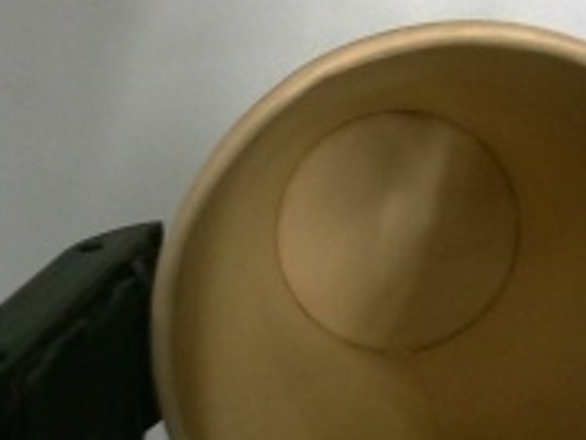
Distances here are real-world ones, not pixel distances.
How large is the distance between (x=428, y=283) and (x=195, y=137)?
60mm

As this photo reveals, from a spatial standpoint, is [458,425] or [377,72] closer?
[377,72]

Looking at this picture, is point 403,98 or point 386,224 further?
point 386,224

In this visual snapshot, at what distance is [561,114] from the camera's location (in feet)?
0.281

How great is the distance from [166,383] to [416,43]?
4.1cm

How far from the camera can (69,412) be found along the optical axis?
70 mm

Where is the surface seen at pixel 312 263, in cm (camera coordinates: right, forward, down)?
(0.5, 15.4, 1.0)

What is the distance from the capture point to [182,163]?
0.155m

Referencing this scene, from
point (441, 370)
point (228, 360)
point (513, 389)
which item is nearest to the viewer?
point (228, 360)

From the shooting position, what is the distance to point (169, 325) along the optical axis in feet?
0.239

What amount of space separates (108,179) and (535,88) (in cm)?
10.2

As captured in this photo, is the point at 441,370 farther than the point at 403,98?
Yes

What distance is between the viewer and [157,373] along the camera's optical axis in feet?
0.238

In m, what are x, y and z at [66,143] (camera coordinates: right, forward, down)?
(-0.047, 0.155, -0.016)

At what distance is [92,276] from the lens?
0.080 m

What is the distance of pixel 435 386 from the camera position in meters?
0.133

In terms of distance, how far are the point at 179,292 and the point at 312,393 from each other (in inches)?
1.68

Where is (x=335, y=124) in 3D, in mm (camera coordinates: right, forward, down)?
(9, 145, -20)

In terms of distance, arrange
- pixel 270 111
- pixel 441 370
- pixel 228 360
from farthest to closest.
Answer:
pixel 441 370, pixel 228 360, pixel 270 111

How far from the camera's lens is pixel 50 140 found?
15.5 cm

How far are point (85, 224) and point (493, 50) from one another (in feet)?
0.371

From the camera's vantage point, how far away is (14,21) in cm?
15.1

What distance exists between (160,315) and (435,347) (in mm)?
93
